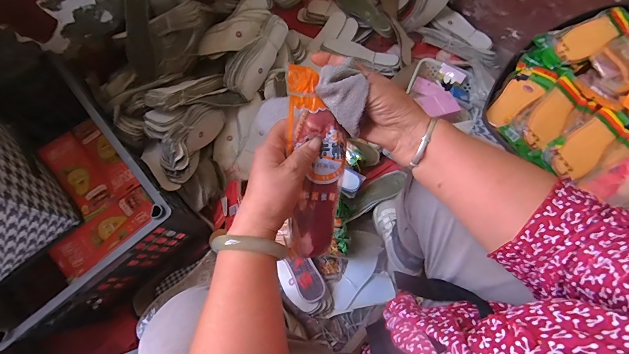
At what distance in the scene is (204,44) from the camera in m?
0.89

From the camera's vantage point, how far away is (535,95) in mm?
585

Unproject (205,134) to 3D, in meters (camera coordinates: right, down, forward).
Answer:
(-0.273, -0.106, 0.779)

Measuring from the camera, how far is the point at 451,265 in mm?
407

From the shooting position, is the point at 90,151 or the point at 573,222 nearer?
the point at 573,222

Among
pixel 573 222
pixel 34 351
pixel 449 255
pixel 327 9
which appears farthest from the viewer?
pixel 327 9

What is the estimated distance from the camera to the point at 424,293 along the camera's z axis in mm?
444

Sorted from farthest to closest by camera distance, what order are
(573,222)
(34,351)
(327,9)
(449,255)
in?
(327,9) → (34,351) → (449,255) → (573,222)

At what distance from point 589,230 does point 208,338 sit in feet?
1.15

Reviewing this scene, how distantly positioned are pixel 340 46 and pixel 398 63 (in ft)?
0.62

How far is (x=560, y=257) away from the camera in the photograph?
0.29 metres

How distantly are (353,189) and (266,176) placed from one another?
1.602 ft

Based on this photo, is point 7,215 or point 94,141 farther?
point 94,141

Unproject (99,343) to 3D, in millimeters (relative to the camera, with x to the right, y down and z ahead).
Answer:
(-508, 391, 742)

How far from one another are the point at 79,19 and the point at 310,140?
77.8cm

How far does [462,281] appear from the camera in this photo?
1.316 feet

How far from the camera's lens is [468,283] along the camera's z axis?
39.7cm

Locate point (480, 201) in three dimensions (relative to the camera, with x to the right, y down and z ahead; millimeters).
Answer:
(170, 25, 319)

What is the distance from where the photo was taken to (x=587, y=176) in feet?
1.68

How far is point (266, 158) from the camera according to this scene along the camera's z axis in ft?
1.03

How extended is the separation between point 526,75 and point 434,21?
495 mm

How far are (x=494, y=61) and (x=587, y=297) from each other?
0.83 m
